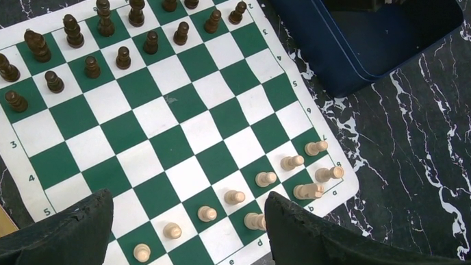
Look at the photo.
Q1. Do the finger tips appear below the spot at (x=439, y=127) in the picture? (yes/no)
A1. Yes.

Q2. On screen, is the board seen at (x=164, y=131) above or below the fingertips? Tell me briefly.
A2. In the photo, the board seen at (x=164, y=131) is above the fingertips.

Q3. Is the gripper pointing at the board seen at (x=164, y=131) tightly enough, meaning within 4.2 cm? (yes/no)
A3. no

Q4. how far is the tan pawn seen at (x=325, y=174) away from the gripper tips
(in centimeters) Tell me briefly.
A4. The distance separating the tan pawn seen at (x=325, y=174) from the fingertips is 24.4 cm.

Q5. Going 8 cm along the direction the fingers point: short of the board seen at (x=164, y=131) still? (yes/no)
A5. yes

